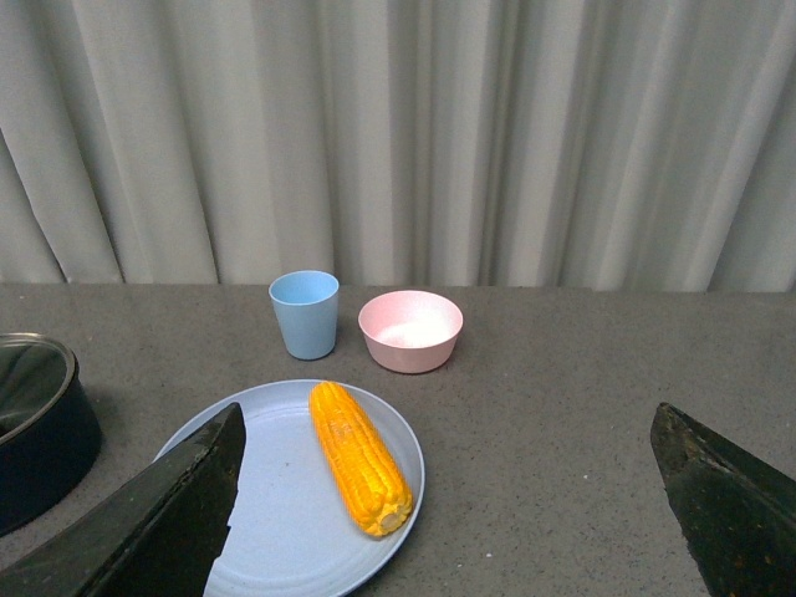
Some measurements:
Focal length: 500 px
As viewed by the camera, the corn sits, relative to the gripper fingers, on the left.
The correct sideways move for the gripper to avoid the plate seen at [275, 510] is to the right.
